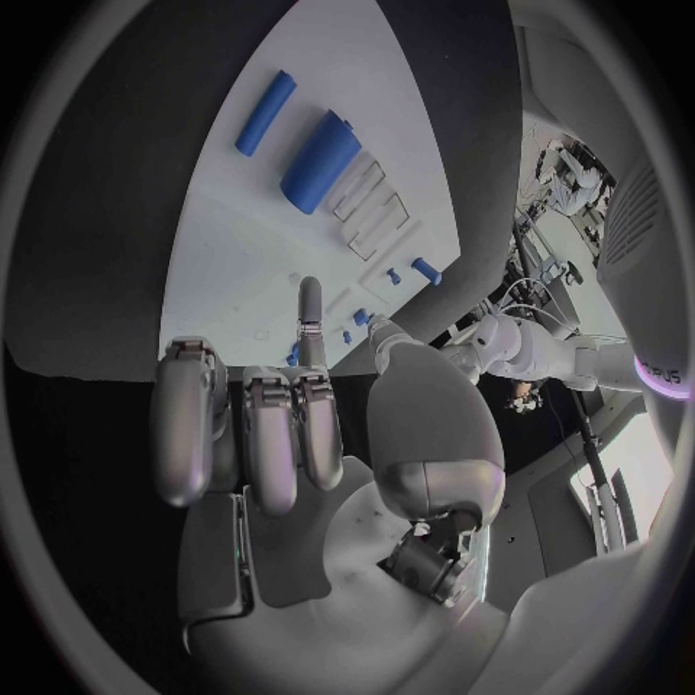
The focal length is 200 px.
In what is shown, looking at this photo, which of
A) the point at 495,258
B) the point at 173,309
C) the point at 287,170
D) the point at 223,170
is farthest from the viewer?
the point at 495,258

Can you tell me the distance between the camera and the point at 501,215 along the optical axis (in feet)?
0.892

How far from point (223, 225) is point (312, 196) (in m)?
0.081

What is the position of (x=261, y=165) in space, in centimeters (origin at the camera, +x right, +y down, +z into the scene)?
(-6.3, -11.0, 11.5)

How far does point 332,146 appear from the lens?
102mm

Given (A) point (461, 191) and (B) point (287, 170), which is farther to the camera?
(A) point (461, 191)

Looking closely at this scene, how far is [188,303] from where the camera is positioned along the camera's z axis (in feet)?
0.551

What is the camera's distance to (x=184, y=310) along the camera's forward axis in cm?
17.1

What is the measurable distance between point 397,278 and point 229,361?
0.284 m

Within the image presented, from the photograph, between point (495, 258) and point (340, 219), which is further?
point (495, 258)

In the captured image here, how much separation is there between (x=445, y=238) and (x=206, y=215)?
31.6 cm

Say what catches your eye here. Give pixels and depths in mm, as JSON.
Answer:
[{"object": "board", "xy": [232, 259], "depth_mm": 162}]

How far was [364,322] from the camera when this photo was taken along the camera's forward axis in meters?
0.326

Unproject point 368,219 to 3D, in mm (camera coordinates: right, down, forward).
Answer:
(25, -103, 178)

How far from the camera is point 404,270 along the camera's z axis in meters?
0.290

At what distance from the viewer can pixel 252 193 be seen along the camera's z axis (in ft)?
0.420

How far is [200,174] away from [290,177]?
0.224 feet

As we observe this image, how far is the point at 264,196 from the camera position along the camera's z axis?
135 mm
